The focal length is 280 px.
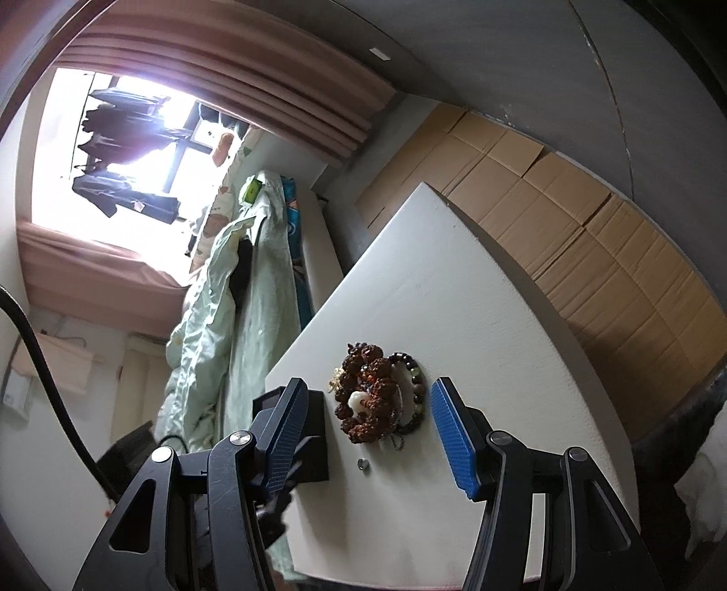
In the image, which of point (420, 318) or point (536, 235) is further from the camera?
point (536, 235)

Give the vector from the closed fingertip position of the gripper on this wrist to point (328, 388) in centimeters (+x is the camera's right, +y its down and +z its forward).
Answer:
(-4.7, 5.4, 19.5)

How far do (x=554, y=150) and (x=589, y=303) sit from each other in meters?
0.43

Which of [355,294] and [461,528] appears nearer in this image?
[461,528]

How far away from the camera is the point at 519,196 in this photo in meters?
0.62

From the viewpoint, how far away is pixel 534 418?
0.453 feet

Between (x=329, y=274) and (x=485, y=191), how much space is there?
579 millimetres

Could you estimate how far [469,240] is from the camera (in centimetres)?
20.9

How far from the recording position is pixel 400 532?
18.6cm

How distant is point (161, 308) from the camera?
1.73 meters

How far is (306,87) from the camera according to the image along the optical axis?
1.02m

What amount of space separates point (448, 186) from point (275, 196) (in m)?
0.75

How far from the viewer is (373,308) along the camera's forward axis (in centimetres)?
29.3

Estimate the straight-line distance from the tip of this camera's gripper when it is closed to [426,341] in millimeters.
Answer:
108

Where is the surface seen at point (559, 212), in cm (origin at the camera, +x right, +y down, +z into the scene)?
(45.8, -24.1, 52.4)

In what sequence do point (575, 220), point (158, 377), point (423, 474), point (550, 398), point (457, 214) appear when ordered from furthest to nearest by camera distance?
point (158, 377), point (575, 220), point (457, 214), point (423, 474), point (550, 398)

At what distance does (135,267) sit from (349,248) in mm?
1542

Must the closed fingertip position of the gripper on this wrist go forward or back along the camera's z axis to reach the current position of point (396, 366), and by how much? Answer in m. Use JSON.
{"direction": "forward", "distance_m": 0.116}

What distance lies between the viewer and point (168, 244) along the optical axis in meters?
2.00

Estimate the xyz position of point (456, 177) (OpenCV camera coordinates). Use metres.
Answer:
(0.295, -0.452, 0.820)

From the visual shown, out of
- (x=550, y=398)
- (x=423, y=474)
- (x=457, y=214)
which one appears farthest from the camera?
(x=457, y=214)

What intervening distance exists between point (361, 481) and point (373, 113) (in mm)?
1625

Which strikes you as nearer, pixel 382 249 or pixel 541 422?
pixel 541 422

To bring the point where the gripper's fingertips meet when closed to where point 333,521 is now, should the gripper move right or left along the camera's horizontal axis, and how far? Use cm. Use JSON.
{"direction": "left", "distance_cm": 4.0}

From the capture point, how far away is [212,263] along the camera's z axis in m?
0.80

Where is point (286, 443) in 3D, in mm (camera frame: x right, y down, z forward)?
(-27, 44, 83)

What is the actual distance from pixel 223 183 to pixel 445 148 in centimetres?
127.6
